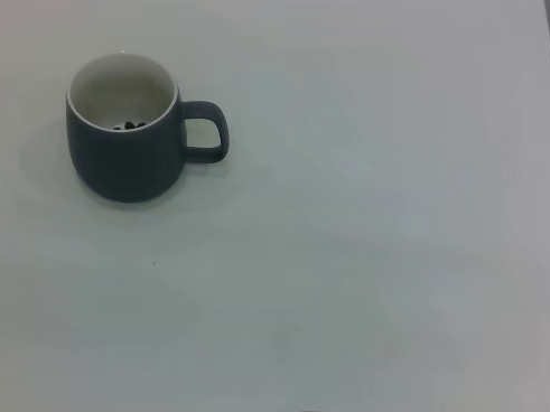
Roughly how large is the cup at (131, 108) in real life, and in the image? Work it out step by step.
True size ≈ 11.3 cm
Edges: (102, 57), (173, 183)
Size in pixels = sqrt((173 - 102)^2 + (183 - 57)^2) = 145 px
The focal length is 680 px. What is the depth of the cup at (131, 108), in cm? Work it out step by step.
Distance = focal length * true size / size in pixels = 680 * 11.3 / 145 = 53.0 cm
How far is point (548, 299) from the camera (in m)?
0.520
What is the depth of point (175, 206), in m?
0.556
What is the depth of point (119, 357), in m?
0.493
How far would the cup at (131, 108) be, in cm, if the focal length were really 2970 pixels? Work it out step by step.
Distance = focal length * true size / size in pixels = 2970 * 11.3 / 145 = 231.5 cm
